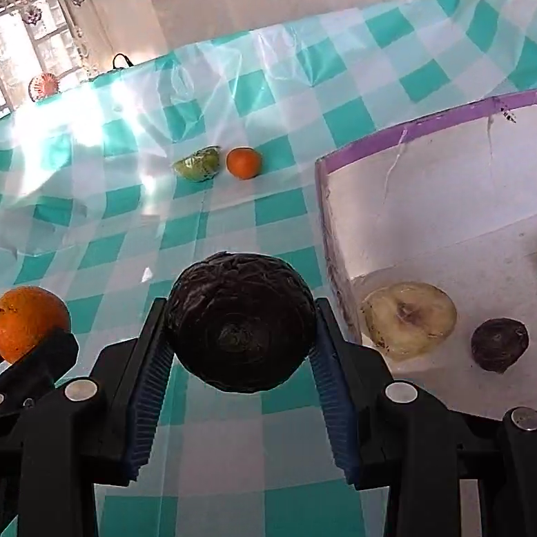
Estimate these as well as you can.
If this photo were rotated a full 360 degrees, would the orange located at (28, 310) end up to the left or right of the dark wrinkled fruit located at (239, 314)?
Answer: left
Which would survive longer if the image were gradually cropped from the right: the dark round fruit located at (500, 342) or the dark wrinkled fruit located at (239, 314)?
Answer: the dark wrinkled fruit
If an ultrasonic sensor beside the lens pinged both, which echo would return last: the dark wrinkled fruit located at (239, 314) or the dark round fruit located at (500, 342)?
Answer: the dark round fruit
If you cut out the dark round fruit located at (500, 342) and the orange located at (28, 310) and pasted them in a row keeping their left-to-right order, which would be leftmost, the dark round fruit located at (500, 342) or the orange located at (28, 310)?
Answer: the orange
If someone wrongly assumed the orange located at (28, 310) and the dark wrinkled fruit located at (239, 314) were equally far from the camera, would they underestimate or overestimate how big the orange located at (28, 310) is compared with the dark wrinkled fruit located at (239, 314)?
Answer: underestimate
